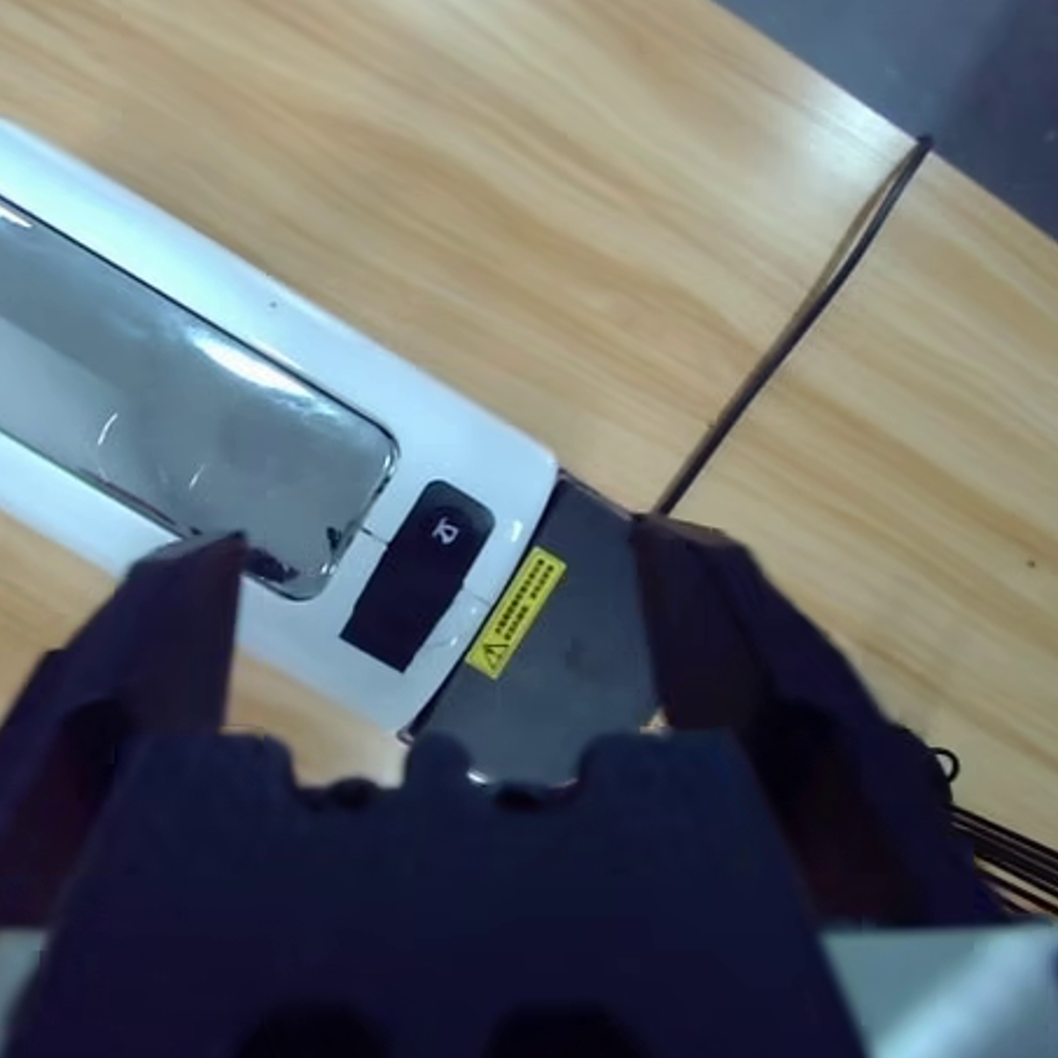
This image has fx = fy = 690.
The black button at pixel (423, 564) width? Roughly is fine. 2 cm
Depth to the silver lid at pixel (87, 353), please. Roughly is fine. 17 cm
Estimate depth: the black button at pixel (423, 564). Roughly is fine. 17 cm
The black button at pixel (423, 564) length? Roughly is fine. 5 cm
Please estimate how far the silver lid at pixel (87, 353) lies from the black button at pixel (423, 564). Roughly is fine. 10 cm
